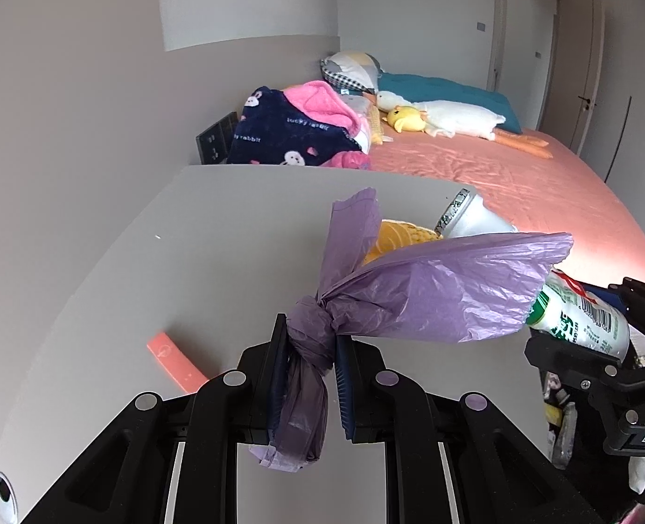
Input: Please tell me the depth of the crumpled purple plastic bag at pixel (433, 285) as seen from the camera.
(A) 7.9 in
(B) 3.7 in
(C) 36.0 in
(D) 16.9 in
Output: (B) 3.7 in
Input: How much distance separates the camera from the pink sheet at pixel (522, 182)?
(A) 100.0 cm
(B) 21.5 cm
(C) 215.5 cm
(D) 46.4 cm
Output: (A) 100.0 cm
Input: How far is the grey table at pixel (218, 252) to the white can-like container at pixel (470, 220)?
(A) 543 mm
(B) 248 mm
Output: (B) 248 mm
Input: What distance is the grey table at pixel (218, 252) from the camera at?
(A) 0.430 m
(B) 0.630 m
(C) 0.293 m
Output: (C) 0.293 m
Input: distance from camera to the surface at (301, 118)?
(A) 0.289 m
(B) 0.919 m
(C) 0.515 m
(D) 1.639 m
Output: (C) 0.515 m
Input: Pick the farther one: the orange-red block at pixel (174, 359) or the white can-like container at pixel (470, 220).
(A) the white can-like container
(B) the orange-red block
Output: (B) the orange-red block
